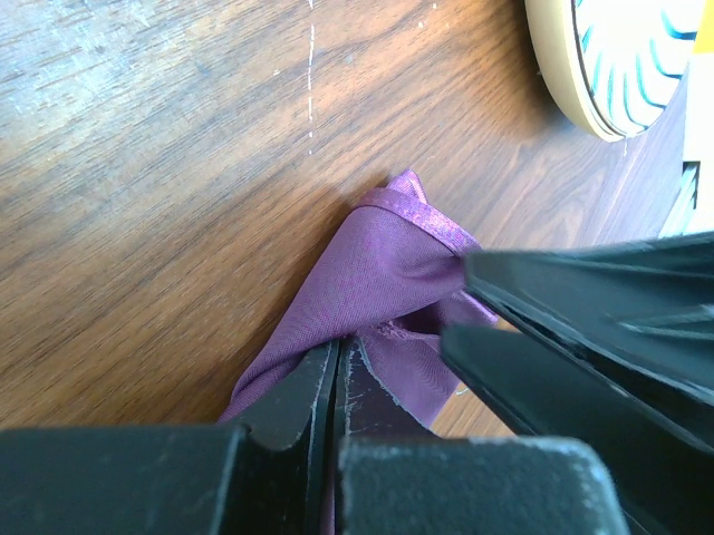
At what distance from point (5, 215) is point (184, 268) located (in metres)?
0.039

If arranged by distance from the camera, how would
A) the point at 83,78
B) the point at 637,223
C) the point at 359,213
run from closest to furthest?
1. the point at 83,78
2. the point at 359,213
3. the point at 637,223

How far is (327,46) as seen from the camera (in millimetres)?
135

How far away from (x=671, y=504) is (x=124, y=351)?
0.134m

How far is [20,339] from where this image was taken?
0.092 meters

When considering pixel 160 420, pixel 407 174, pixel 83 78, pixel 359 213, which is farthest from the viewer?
pixel 407 174

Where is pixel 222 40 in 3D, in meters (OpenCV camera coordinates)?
(-0.037, -0.060, 0.111)

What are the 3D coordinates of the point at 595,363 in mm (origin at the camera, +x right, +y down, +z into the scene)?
(49, 20, 92)

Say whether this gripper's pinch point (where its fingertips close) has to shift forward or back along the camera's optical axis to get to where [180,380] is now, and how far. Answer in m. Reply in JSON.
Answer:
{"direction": "back", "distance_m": 0.029}

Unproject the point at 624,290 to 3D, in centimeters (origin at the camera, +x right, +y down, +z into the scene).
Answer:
(6.3, 0.5, 10.4)

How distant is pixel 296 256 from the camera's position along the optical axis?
140 millimetres

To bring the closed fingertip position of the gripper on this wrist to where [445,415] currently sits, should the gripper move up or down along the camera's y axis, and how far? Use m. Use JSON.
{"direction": "down", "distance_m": 0.051}

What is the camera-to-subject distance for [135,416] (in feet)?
0.368

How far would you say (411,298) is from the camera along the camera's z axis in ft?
0.437

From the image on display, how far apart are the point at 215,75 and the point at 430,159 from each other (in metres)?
0.096

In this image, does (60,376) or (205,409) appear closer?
(60,376)

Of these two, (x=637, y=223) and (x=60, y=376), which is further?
(x=637, y=223)

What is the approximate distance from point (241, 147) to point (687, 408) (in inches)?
4.69

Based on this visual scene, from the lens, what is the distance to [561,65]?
0.646 feet

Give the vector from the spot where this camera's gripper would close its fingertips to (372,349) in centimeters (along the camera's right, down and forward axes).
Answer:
(1.1, 0.4, 0.8)

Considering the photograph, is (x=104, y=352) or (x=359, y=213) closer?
(x=104, y=352)

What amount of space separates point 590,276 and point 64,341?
126 millimetres

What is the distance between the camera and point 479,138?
204 millimetres

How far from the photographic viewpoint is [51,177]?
0.299 ft

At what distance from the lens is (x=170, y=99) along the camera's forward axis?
0.345ft

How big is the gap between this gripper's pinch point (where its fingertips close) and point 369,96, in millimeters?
86
